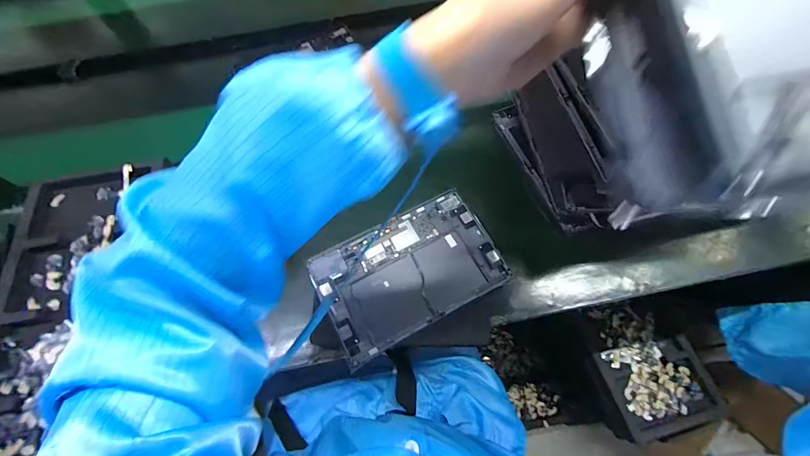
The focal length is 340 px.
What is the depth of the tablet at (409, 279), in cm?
50.8
